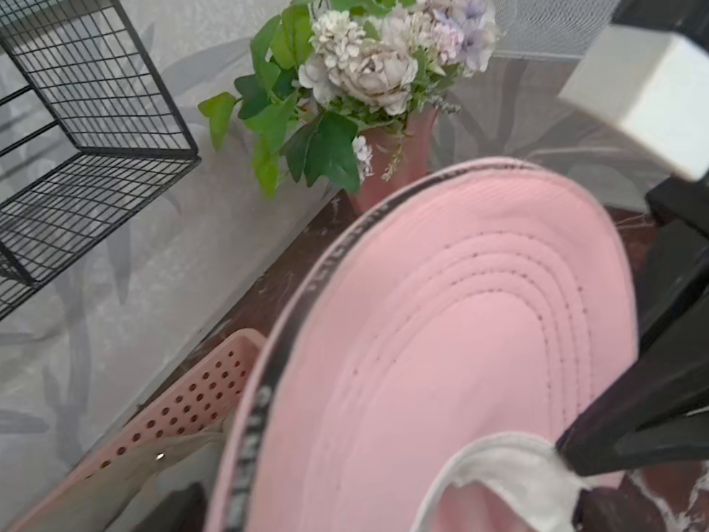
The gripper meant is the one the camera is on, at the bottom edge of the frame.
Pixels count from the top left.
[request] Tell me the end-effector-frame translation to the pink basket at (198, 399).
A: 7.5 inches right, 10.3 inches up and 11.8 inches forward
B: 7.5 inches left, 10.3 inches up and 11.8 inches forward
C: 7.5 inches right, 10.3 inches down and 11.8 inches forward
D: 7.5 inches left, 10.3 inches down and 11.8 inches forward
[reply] D
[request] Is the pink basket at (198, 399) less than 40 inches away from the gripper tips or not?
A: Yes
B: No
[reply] A
